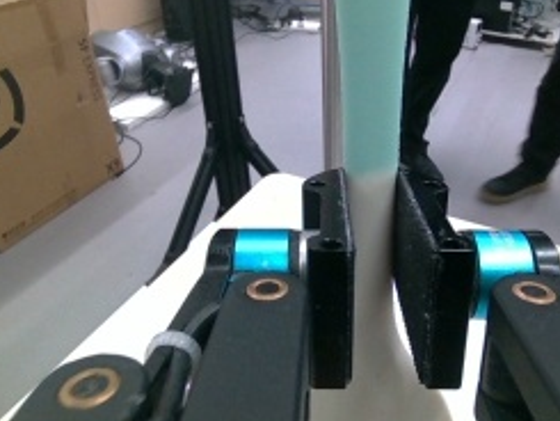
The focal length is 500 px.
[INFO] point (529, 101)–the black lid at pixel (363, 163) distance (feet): Can't see any black lid
